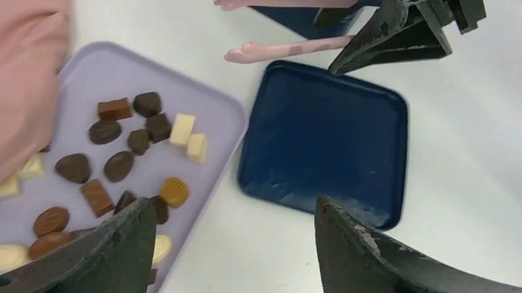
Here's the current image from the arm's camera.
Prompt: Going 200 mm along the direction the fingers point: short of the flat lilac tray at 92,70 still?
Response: Yes

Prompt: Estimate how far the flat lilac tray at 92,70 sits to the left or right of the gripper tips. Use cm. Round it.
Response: Left by 17 cm

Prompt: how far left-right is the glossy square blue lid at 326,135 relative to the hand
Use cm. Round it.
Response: Right by 11 cm

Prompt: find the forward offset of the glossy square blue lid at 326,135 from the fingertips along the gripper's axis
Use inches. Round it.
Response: About 9 in

